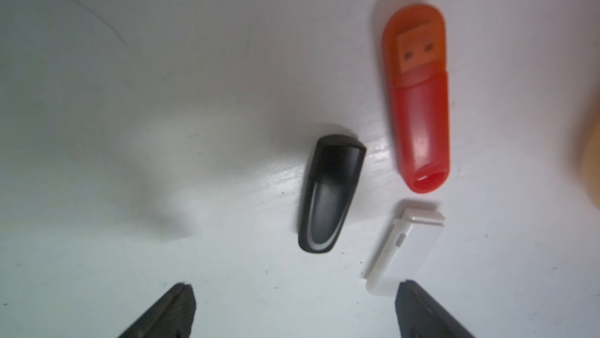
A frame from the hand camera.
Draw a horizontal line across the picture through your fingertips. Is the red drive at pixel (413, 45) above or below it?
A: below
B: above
B

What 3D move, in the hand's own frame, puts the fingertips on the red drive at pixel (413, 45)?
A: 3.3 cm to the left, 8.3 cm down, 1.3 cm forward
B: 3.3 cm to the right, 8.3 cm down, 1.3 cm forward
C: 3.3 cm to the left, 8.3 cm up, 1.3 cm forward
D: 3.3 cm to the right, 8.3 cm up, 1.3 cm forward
D

